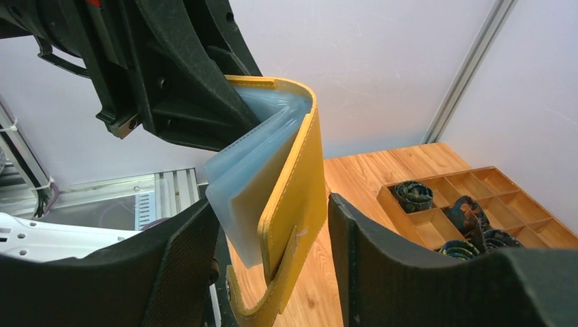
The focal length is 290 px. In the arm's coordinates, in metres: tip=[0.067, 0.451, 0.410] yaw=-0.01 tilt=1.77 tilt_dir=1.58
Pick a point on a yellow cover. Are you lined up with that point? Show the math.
Yellow cover: pixel (294, 214)
Going straight down, the gripper lands at: (274, 200)
Offset right in the picture ~ 0.009 m
Offset up in the picture ~ -0.016 m
Picture right, in the arm's axes = (cos(yaw), sin(yaw)) = (cos(-0.01), sin(-0.01)) = (1.000, -0.010)
Picture up, in the arm's axes = (-sin(yaw), cos(yaw)) = (0.010, 1.000)
Move = offset right * picture right + offset up * picture up = 0.009 * (1.000, -0.010) + (-0.016) * (0.010, 1.000) = (0.009, -0.016) m
Target = tip + move = (0.067, 0.451) + (0.009, -0.016) = (0.076, 0.435) m
Length of the move = sqrt(0.009**2 + (-0.016)**2) = 0.018 m
Lined up (within 0.02 m)? 0.018 < 0.02, so yes
